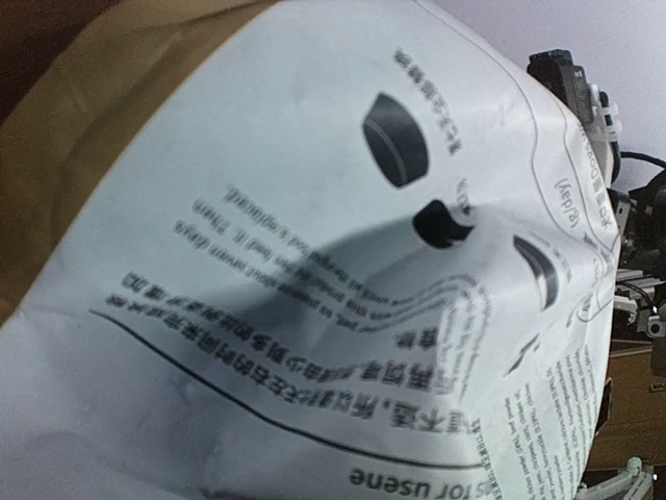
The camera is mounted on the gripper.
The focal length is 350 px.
Distance of point (462, 180) from the lens?
10.6 cm
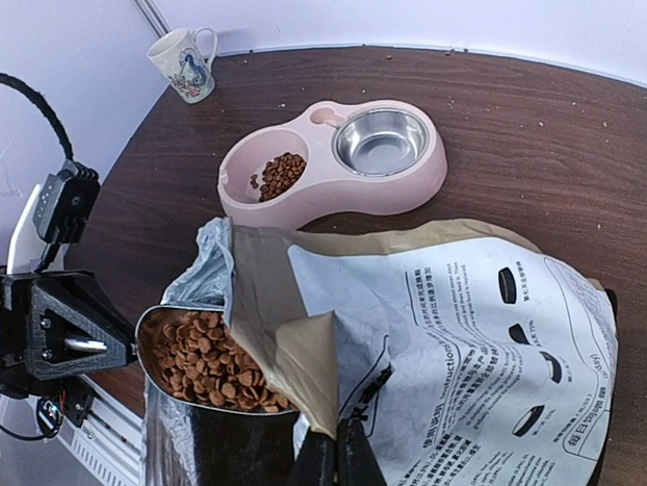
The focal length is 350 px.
Distance of point (84, 372) from the lens?
17.3 cm
